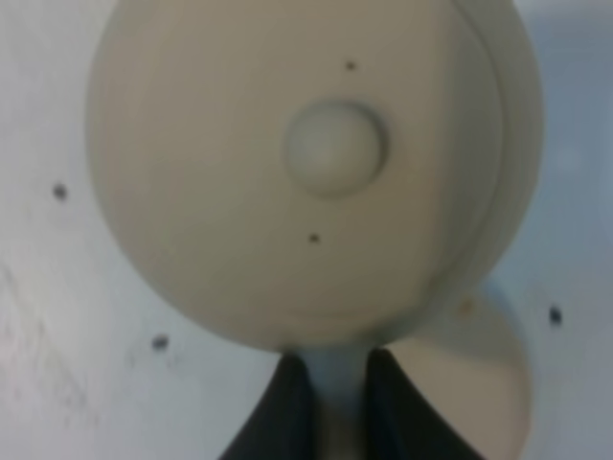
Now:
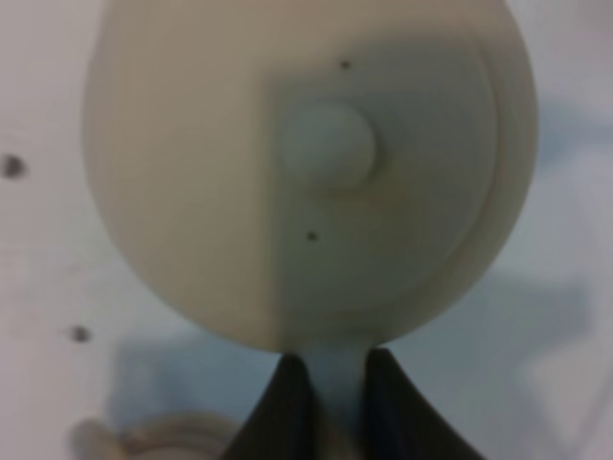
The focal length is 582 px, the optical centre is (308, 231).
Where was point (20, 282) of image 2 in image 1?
[80, 36]
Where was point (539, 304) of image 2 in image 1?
[593, 17]
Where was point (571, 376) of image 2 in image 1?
out of view
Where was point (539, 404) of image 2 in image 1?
[597, 121]
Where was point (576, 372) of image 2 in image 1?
out of view
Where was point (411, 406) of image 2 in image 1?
on the gripper
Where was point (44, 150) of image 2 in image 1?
out of view
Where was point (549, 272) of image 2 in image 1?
out of view
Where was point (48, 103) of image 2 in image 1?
out of view
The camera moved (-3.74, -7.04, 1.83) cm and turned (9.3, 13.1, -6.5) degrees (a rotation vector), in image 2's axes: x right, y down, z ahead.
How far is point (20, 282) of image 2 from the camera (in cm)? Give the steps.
In image 1: (80, 36)
Lens distortion: small
Corrected for the turn = (80, 36) rotated by (-9.3, -13.1, 6.5) degrees = (-55, 86)
Parallax in y = 86 − 282 = -196 px
Pixels from centre = 86 − 231 = -145 px
Depth = (focal length × move down − pixels from centre × move ahead) / parallax = (582 × (-7.04) − (-145) × 1.83) / (-196) = (-4097.28 − (-265.35)) / (-196) = -3831.93 / (-196) = 19.6 cm
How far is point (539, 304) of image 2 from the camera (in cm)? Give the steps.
In image 1: (593, 17)
Lens distortion: small
Corrected for the turn = (593, 17) rotated by (-9.3, -13.1, 6.5) degrees = (449, 154)
Parallax in y = 154 − 304 = -150 px
Pixels from centre = 154 − 231 = -77 px
Depth = (focal length × move down − pixels from centre × move ahead) / parallax = (582 × (-7.04) − (-77) × 1.83) / (-150) = (-4097.28 − (-140.91)) / (-150) = -3956.37 / (-150) = 26.4 cm
